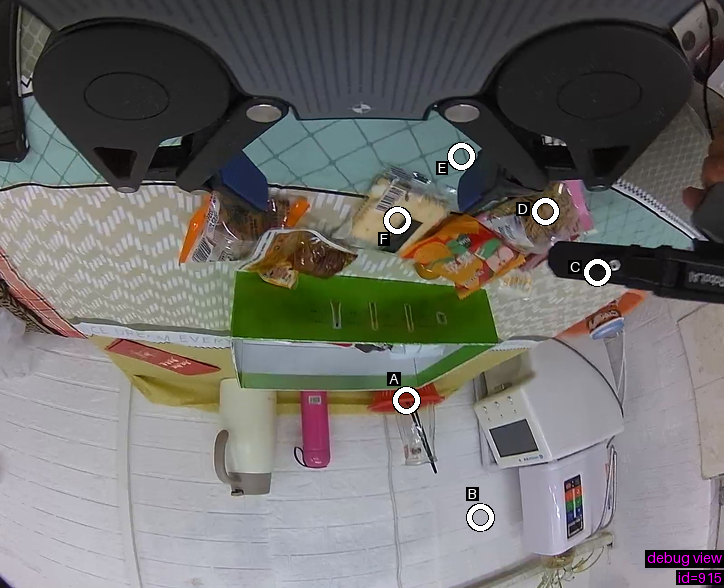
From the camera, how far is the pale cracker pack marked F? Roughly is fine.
Approximately 241 mm.
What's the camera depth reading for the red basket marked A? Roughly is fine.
Approximately 696 mm.
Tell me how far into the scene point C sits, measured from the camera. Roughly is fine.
I'd estimate 134 mm.
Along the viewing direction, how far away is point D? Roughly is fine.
It's 213 mm away.
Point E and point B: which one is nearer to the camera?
I'd say point E.
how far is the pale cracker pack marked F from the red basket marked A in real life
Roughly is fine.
Around 539 mm, point to point.
